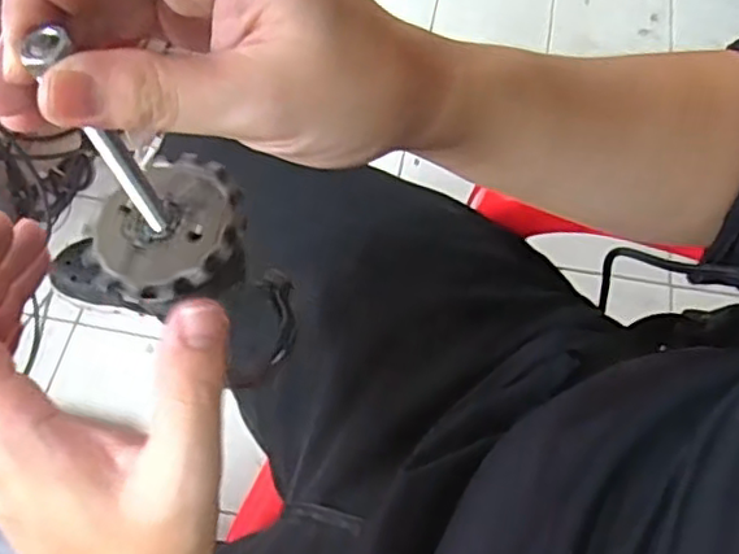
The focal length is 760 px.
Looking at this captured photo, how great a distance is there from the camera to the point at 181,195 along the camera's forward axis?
0.265m

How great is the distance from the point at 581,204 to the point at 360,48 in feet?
0.509

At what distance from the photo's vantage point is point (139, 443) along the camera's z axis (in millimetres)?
235

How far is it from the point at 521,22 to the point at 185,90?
1357 millimetres

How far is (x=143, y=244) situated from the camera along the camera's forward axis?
0.847ft

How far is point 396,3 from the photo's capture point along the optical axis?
1439mm

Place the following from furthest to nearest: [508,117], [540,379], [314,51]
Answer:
[540,379], [508,117], [314,51]

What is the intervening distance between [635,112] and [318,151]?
0.498ft

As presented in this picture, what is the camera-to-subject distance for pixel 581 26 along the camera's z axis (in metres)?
1.299

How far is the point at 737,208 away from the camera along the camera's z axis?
342 mm

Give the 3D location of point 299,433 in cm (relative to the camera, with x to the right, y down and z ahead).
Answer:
(-4.1, 9.1, 45.4)

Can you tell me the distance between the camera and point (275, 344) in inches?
13.31

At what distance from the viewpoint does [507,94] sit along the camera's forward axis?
0.257m

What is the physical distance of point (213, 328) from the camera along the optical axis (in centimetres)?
21.9

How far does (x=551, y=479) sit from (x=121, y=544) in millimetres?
165

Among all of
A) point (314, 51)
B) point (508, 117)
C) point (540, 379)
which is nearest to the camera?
point (314, 51)

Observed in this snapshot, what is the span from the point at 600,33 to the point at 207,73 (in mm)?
1250

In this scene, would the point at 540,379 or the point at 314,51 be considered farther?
the point at 540,379

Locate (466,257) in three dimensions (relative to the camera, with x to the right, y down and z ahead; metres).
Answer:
(0.061, -0.014, 0.471)

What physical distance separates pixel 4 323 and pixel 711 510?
9.82 inches

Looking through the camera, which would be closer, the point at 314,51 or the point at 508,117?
the point at 314,51

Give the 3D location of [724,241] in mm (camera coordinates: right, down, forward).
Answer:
(167, -17, 354)
